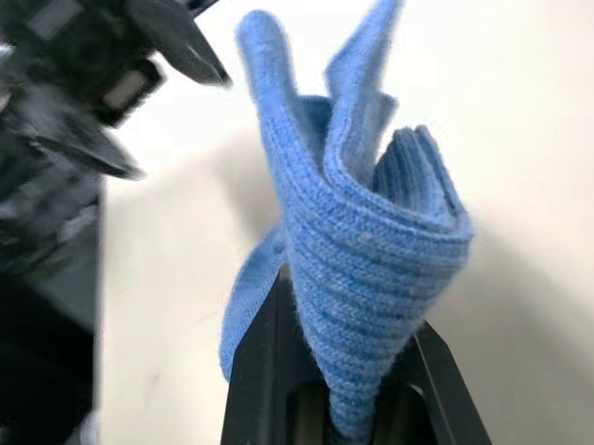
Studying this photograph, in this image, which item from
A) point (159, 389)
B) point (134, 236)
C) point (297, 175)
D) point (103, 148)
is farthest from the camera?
point (134, 236)

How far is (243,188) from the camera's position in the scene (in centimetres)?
28.3

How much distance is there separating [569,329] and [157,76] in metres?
0.212

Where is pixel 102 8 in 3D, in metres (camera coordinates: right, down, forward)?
(-0.080, -0.087, 0.154)

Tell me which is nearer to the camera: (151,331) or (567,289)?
(567,289)

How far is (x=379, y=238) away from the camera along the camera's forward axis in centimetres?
5.1

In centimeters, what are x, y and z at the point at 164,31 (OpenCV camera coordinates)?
(-5.4, -7.8, 15.5)

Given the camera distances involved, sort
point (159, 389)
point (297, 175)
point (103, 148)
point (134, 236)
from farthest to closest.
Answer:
point (134, 236), point (159, 389), point (103, 148), point (297, 175)

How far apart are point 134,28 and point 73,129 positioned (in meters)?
0.051

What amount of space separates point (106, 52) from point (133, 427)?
0.196 meters

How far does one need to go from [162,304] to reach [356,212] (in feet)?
0.759

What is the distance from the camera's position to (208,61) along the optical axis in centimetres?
15.5

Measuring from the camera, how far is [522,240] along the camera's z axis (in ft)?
0.593

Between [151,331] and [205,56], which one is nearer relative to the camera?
[205,56]

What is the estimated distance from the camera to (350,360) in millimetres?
55

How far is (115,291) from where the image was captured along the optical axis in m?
0.282

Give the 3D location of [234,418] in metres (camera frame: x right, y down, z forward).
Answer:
(-0.009, 0.028, 0.054)

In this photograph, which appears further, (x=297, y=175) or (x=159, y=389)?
(x=159, y=389)

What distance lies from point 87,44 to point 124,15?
0.020m

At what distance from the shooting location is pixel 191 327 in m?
0.233

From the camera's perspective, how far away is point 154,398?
216 mm

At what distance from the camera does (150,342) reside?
0.786 ft

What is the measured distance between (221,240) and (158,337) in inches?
2.93
